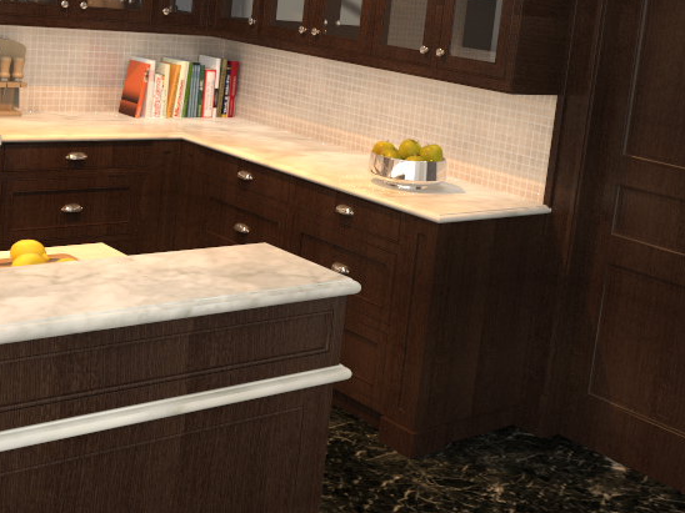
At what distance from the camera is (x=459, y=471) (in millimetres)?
4036

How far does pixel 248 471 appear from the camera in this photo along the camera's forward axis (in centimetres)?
222

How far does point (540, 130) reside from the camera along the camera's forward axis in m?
4.28

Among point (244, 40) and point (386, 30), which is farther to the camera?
point (244, 40)

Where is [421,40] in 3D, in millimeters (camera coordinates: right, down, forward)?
(315, -856, 4315)

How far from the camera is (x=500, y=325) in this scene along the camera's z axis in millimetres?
4273

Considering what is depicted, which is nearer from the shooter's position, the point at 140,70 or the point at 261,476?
the point at 261,476

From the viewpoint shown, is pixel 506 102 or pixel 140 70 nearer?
pixel 506 102

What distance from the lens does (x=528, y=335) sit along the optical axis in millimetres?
4402

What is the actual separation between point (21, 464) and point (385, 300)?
2387mm

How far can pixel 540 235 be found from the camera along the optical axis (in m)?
4.30

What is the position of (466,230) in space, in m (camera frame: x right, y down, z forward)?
(0.45, -0.10, 4.00)

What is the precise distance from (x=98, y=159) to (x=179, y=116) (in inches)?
31.4

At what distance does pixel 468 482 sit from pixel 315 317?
191cm

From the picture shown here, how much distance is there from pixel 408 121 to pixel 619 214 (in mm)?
1104

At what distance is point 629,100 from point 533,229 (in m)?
0.61

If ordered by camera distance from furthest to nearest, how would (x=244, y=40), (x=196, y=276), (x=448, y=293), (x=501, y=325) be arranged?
(x=244, y=40), (x=501, y=325), (x=448, y=293), (x=196, y=276)

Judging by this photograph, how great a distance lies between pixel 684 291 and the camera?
13.1 feet

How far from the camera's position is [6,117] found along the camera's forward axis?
4.98 metres

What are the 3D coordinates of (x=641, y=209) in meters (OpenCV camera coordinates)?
(1.11, -0.18, 4.08)

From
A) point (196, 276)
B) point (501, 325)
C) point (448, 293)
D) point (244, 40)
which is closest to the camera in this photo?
point (196, 276)

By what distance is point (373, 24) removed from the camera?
451 cm

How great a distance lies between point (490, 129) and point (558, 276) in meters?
0.67
